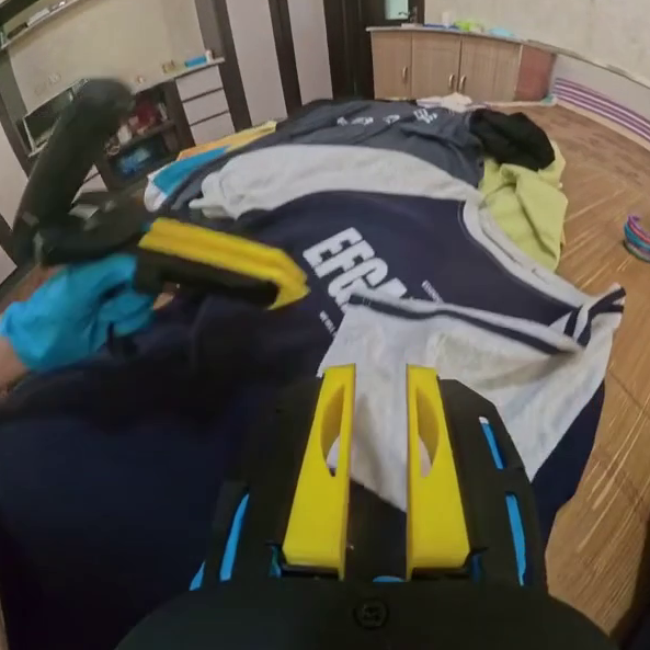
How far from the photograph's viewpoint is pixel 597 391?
7.86 inches

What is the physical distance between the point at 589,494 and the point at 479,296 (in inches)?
8.45

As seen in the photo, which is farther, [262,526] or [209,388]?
[209,388]

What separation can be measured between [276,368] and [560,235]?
1.310 ft

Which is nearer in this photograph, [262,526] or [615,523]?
[262,526]

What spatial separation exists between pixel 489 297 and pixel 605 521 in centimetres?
24.0

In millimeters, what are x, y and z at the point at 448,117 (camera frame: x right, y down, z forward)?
(199, -368, 447)

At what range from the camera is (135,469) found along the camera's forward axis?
21.6 cm

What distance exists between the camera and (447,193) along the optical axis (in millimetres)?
382

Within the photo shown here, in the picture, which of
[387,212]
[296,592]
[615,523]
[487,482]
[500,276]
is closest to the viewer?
[296,592]

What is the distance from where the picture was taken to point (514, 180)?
38.9 centimetres

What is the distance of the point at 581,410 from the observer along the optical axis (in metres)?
0.19

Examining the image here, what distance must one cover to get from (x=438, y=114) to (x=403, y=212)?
28.6 centimetres

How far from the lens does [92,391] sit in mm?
256

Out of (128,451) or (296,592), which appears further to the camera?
(128,451)

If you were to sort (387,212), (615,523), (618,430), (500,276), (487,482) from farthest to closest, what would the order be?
(387,212) → (500,276) → (618,430) → (615,523) → (487,482)

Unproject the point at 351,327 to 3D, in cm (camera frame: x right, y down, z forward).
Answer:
(2.3, 0.2, 27.4)

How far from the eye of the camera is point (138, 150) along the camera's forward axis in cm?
221.4

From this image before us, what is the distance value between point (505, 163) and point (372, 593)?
54.5 cm

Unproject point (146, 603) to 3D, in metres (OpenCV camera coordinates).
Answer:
(-0.146, 0.198, 0.148)

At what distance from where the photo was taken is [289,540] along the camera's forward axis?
0.06m

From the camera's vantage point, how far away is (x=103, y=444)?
0.739ft

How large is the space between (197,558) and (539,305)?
38.9 cm
